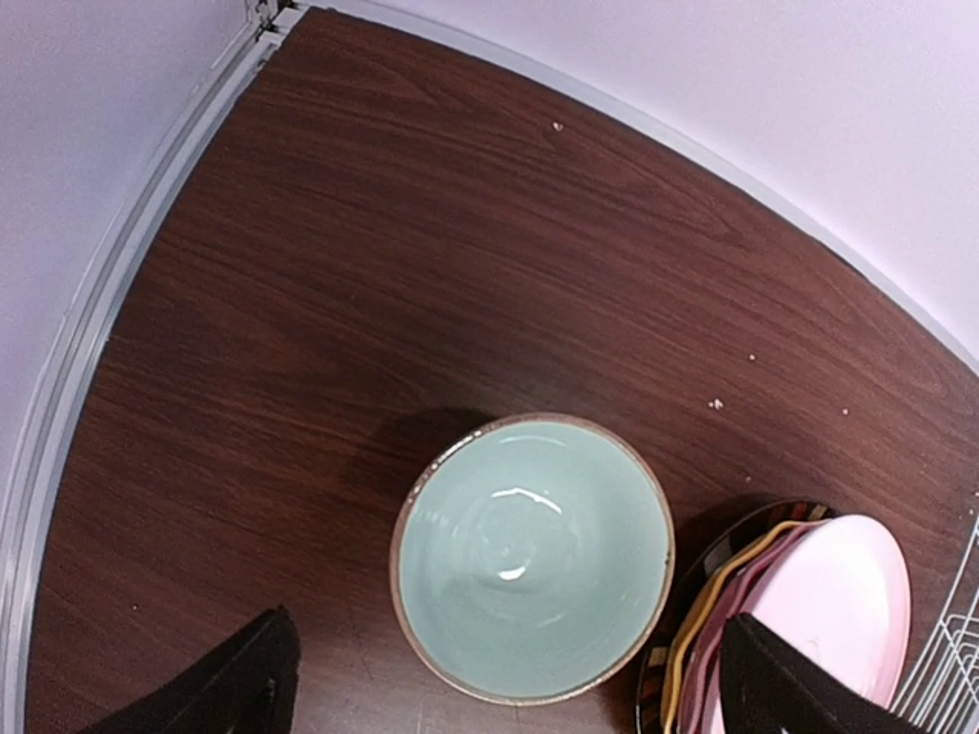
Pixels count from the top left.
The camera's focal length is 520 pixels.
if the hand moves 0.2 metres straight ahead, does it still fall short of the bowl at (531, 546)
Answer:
Nope.
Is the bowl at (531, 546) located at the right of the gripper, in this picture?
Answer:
Yep.
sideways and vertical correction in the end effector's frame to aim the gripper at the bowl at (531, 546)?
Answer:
0.010 metres to the right; 0.069 metres down.
